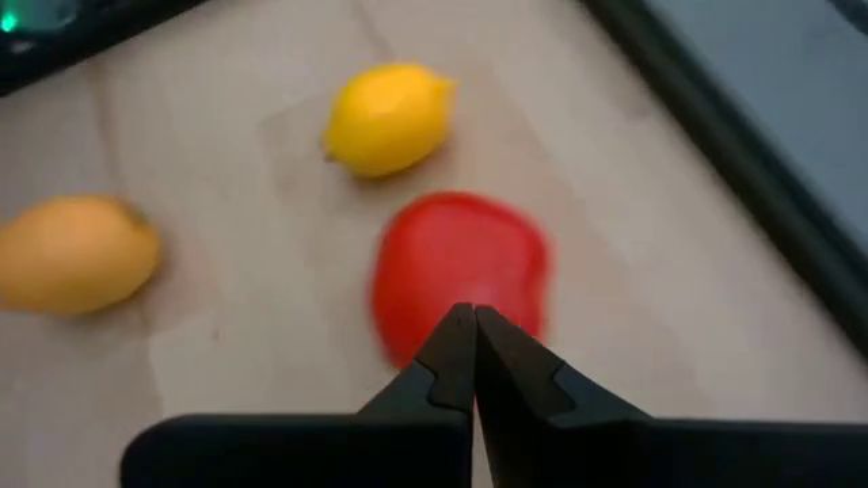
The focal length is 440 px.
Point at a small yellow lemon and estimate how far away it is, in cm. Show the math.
Pixel: (389, 117)
Edges: (330, 113), (450, 129)
Size in pixels = √((450 − 330)² + (129 − 113)²) = 121 px
Physical size ≈ 5.9 cm
Distance from the camera = focal length × physical size ÷ size in pixels = 440 × 5.9 ÷ 121 = 21.5 cm
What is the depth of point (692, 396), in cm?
18.6
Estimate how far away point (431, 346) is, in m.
0.080
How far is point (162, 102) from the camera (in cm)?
27.9
